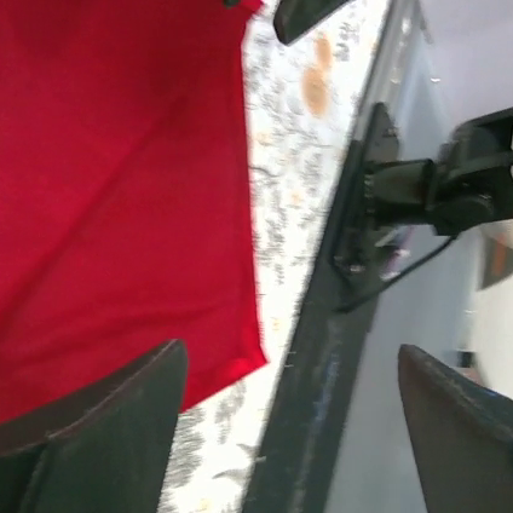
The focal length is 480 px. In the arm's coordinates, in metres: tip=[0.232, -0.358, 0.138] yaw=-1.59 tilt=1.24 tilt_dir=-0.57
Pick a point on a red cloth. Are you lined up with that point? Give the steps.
Red cloth: at (84, 236)
Spot straight below the gripper: (78, 341)
Error right in the image ≈ -0.001 m
Error up in the image ≈ 0.047 m
Image right, in the arm's axes = (cos(yaw), sin(yaw)) = (cos(-1.59), sin(-1.59)) = (-0.019, -1.000)
Image up, in the arm's axes = (-sin(yaw), cos(yaw)) = (1.000, -0.019)
Move = error right × image right + error up × image up = -0.001 × (-0.019, -1.000) + 0.047 × (1.000, -0.019) = (0.047, 0.000) m
New position = tip + move = (0.232, -0.358) + (0.047, 0.000) = (0.279, -0.358) m
Length of the move = √(0.047² + 0.000²) = 0.047 m
Lined up (within 0.02 m)? 0.047 ≥ 0.02, so no
